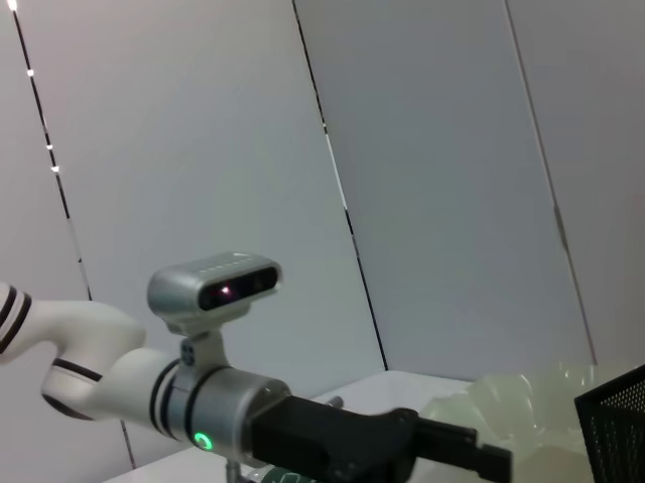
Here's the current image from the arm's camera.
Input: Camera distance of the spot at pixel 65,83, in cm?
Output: 84.4 centimeters
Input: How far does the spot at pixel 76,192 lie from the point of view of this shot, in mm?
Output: 840 millimeters
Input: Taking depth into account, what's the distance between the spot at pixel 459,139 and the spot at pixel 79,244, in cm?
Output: 52.3 centimeters
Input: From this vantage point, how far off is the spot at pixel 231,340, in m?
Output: 0.912 meters
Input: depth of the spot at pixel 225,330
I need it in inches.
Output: 35.8 inches
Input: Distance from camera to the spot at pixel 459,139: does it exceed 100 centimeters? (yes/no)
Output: no
